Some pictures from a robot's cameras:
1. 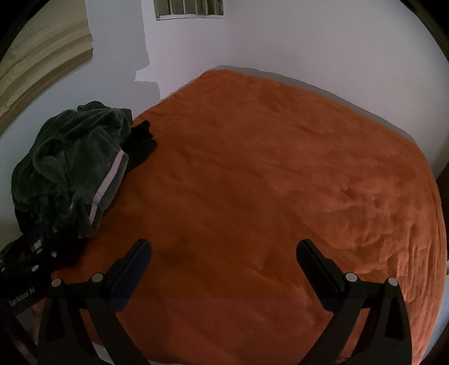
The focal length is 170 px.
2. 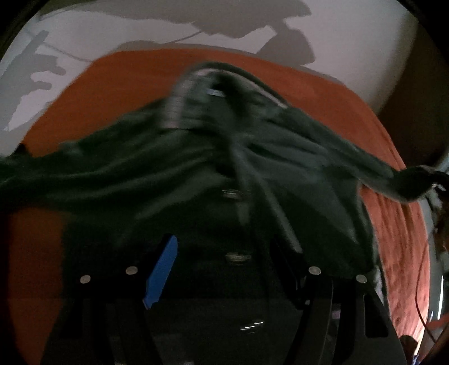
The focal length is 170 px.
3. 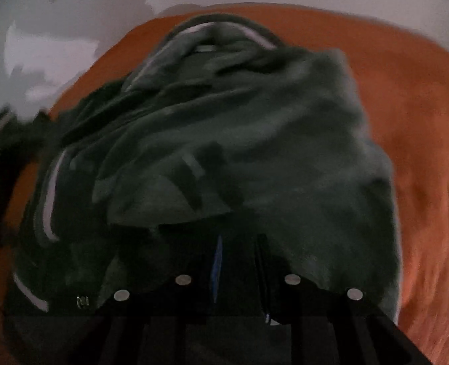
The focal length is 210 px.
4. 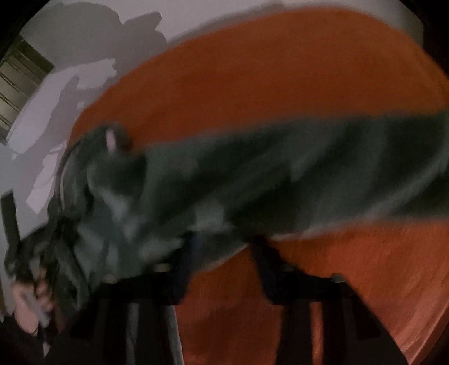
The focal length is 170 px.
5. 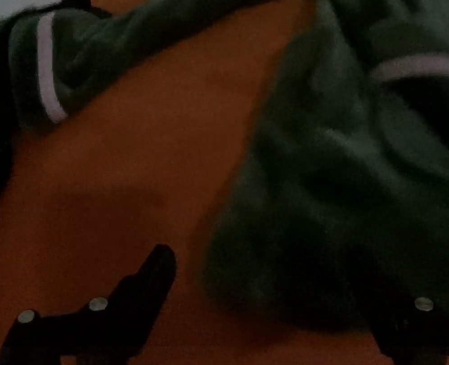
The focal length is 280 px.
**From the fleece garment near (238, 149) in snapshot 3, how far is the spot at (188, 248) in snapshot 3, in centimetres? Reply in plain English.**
The distance is about 9.2 cm.

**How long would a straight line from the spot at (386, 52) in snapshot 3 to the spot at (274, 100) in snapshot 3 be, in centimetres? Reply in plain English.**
My estimate is 37.2 cm.

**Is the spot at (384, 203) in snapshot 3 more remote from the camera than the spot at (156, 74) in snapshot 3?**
no

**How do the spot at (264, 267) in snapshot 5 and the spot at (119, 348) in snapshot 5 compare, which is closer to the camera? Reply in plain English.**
The spot at (119, 348) in snapshot 5 is the nearer one.

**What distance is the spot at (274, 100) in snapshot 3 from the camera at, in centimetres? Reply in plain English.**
Roughly 19.1 cm from the viewpoint.

